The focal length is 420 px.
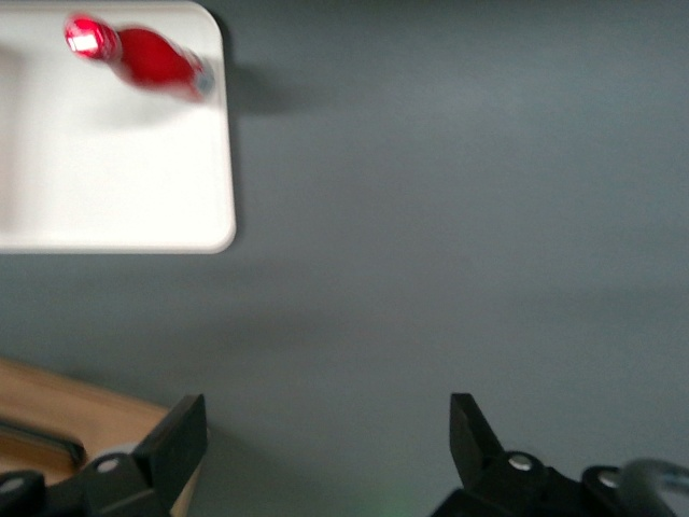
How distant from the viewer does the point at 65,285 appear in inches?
20.11

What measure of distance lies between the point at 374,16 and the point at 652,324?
1.659 feet

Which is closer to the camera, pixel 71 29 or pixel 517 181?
pixel 71 29

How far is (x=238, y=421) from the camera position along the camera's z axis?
1.835ft

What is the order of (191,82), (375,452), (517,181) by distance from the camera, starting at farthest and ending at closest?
(375,452)
(517,181)
(191,82)

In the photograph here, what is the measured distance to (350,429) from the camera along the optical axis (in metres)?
0.562

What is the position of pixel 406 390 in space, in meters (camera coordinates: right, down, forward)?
(0.075, 0.174, 0.547)

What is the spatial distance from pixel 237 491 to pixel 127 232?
391 mm

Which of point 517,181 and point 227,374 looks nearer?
point 517,181

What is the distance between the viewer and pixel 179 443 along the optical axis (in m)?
0.119

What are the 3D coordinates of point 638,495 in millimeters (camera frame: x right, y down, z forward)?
(59, 48, 83)

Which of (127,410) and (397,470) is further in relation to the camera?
(397,470)

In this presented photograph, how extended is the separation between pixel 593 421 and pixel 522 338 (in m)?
0.165

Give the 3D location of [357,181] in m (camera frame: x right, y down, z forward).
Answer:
(0.010, -0.090, 0.481)

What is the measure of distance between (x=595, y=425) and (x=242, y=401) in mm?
480

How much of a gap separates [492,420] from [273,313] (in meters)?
0.327

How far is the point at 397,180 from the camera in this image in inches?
18.93

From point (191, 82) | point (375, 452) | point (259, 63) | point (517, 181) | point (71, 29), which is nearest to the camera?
point (71, 29)

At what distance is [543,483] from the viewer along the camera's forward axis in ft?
0.289

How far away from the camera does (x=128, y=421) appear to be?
526 millimetres

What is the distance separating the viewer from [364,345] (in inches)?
20.92

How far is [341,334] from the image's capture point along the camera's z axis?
0.528 metres

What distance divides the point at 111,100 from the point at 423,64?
34.8cm
